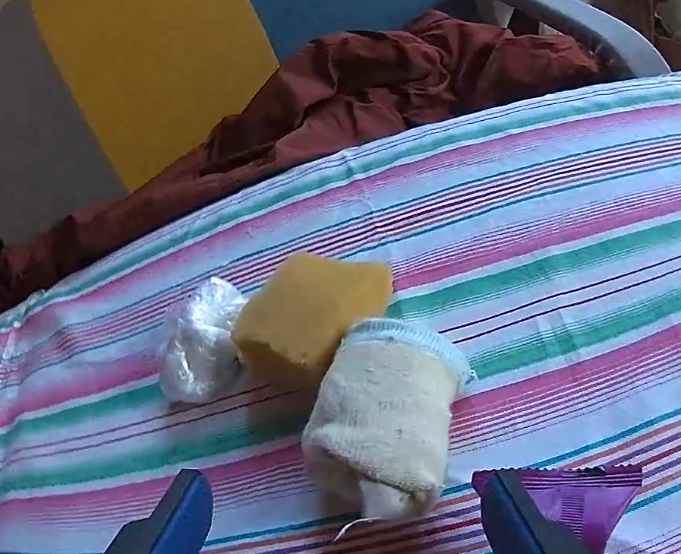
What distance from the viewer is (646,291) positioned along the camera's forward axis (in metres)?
0.20

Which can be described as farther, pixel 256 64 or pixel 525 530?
pixel 256 64

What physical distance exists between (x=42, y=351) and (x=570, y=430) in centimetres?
38.4

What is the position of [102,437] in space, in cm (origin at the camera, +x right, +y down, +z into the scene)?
(-15.0, 9.5, 25.0)

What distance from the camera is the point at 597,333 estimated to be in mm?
197

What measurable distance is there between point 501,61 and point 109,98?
0.69m

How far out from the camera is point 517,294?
0.23 m

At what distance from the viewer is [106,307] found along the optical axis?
33.7cm

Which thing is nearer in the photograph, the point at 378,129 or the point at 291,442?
the point at 291,442

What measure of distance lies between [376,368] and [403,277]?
0.09 metres

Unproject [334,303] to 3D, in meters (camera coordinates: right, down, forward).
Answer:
(-0.003, 0.012, 0.204)

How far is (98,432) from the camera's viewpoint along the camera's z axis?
0.26 meters

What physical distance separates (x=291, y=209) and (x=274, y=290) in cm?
12.5

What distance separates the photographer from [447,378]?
17.9 centimetres

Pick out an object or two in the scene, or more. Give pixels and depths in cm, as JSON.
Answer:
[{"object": "maroon cloth", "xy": [394, 77], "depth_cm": 49.6}, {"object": "purple packet", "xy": [584, 503], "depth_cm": 11.8}, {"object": "rolled cream sock", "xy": [386, 419], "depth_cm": 16.2}, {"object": "yellow sponge", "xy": [310, 321], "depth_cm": 19.9}, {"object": "crumpled white plastic ball", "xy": [197, 340], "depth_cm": 23.4}]

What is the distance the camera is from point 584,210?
0.25m

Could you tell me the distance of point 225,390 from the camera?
24.4 centimetres

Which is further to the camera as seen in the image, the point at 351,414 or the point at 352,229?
the point at 352,229
